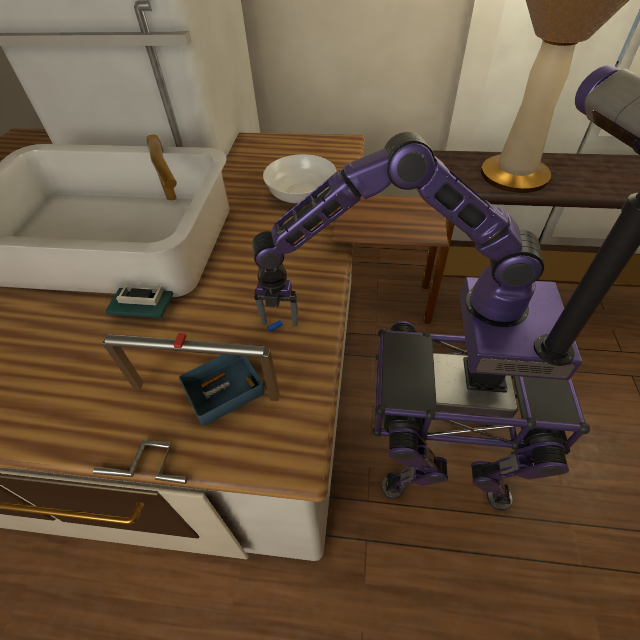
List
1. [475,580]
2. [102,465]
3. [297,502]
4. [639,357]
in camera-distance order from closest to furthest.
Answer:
[102,465]
[297,502]
[475,580]
[639,357]

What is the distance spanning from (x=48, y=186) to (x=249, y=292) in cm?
91.8

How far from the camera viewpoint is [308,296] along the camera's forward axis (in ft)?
3.999

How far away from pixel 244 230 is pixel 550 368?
0.995 metres

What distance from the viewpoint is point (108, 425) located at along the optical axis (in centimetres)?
97.5

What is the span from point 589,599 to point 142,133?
2298mm

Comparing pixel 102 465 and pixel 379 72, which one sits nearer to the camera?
pixel 102 465

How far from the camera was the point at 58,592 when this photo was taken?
4.951ft

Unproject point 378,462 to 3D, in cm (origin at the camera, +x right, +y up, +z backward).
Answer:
(24.3, -59.3, -177.2)

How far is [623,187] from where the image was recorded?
1623mm

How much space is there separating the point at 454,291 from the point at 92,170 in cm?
183.3

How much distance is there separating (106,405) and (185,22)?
119.3 cm

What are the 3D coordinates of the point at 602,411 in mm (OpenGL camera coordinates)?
(1249, -405, -1884)

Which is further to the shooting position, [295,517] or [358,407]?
[358,407]

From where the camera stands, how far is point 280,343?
1.111 meters

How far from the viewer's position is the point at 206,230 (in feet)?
4.227

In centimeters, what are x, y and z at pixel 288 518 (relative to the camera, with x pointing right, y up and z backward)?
(-8.5, -53.8, -115.6)

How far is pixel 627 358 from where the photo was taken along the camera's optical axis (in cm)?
206.1

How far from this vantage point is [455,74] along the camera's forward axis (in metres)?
2.017

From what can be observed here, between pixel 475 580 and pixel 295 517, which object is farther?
pixel 475 580

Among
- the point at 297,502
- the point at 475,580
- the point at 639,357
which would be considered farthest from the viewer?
the point at 639,357

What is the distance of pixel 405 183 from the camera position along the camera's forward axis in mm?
836

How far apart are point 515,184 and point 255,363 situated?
1231 mm
